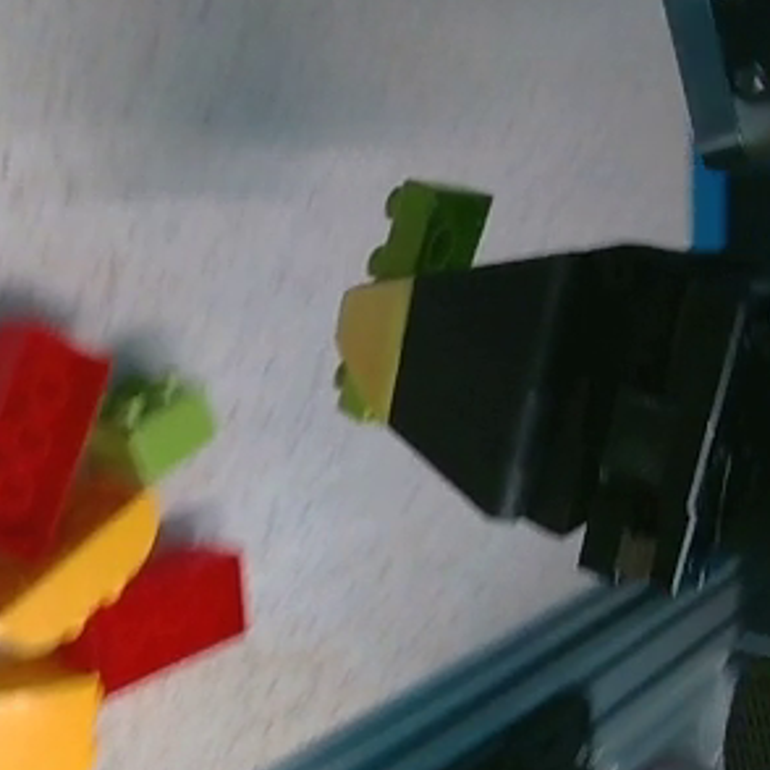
Looking from the camera, on which side of the green brick seen at x=155, y=422 would you find the red lego seen at x=30, y=409, right or left?
left
Which way in the image would the red lego seen at x=30, y=409 need to slide to cover the green brick seen at x=155, y=422, right or left?
right
